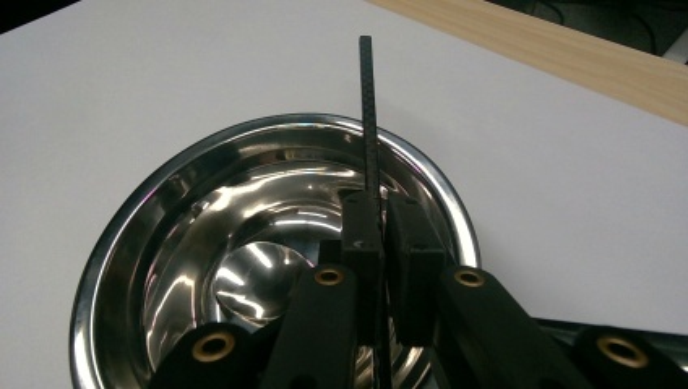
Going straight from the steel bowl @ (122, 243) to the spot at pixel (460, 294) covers 12.5 cm.
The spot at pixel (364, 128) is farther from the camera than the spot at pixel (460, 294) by 7.1 cm.
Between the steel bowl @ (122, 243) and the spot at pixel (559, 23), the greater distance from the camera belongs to the spot at pixel (559, 23).
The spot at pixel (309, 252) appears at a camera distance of 16.4 cm.
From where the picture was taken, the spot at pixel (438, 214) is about 13.0 cm away.
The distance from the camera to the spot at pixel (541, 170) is 19.4 cm.
